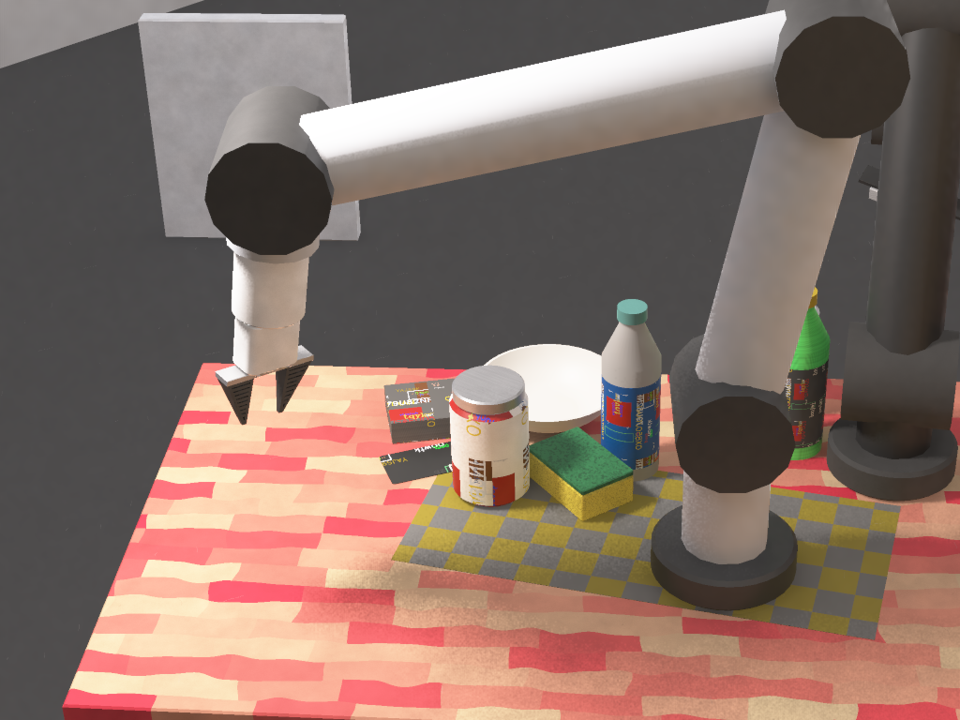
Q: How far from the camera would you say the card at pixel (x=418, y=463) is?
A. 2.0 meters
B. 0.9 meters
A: A
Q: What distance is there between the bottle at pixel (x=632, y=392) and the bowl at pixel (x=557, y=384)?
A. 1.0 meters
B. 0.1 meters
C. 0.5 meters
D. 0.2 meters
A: D
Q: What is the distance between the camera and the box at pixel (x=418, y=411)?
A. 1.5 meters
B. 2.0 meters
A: B
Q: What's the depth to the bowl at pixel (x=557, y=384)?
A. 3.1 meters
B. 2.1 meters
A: B
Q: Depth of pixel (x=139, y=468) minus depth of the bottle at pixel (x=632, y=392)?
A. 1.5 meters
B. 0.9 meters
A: A
